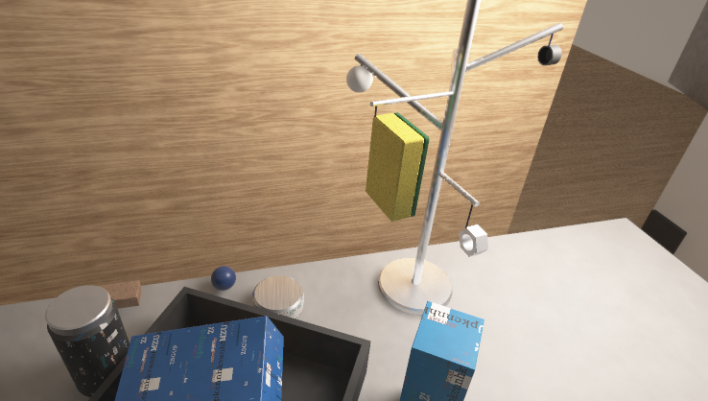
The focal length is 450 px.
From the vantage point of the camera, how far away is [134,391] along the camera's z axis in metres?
0.497

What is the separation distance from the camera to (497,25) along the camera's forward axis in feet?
3.561

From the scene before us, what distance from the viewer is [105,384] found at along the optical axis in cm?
54.4

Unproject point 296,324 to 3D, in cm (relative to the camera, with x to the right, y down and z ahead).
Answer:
(-8.3, 17.9, 64.1)

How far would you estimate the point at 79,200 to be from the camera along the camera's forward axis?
1035 mm

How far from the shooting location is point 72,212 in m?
1.048

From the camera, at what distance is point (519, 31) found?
3.644ft

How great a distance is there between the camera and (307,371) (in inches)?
26.01

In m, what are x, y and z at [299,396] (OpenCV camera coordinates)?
(-0.077, 0.278, 0.627)

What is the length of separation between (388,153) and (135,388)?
39.2 cm

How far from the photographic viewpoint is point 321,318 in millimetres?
748

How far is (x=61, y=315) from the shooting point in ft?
1.764

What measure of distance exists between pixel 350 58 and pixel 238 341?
0.721 m

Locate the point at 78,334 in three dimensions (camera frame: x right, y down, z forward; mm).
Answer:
(-336, 163, 531)
